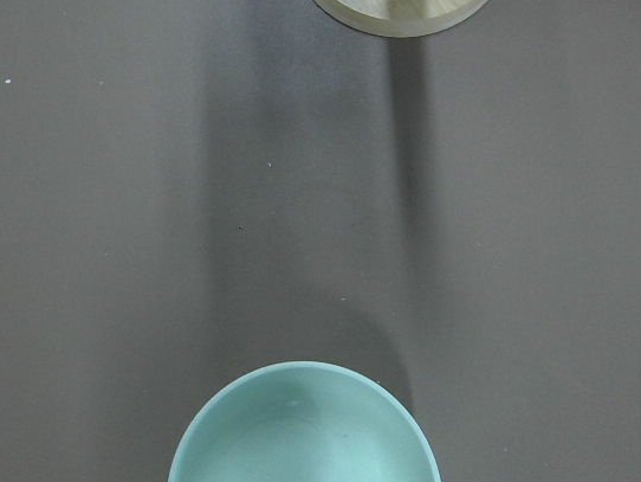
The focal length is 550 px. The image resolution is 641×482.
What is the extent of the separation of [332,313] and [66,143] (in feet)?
0.666

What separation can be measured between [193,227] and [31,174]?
0.366ft

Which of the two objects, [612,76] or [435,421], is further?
[612,76]

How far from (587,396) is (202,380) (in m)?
0.231

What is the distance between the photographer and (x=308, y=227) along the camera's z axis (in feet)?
1.126

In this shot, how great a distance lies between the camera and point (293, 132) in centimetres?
35.1

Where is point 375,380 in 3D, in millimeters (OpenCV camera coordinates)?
(33, 84, 333)

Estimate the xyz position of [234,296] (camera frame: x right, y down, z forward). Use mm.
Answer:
(-53, 34, 338)

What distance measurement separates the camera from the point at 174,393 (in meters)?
0.331

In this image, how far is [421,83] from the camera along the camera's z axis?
1.165 ft

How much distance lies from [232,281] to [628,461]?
0.258 meters

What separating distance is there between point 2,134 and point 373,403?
11.32 inches

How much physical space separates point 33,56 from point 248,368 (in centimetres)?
25.0

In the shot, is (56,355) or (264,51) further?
(264,51)

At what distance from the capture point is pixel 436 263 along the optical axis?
0.341 metres

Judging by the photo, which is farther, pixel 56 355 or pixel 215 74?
pixel 215 74

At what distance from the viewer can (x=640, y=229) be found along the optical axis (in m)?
0.344

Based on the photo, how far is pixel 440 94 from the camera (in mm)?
354

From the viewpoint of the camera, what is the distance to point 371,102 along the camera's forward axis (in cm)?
35.3

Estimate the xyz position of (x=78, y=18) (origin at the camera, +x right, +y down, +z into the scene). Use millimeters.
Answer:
(-162, -149, 360)

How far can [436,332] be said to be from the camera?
336 mm
